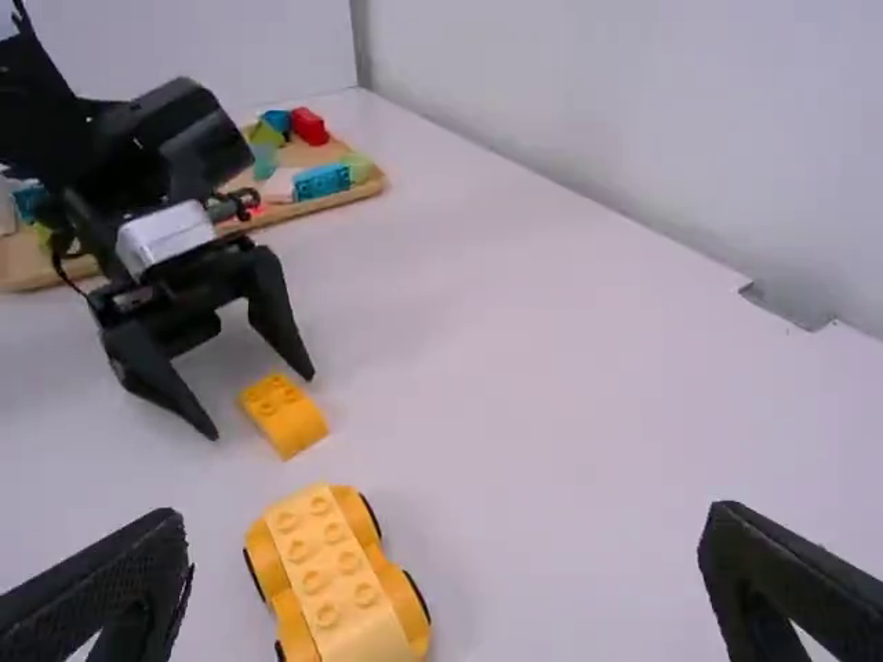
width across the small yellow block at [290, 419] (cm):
3.2
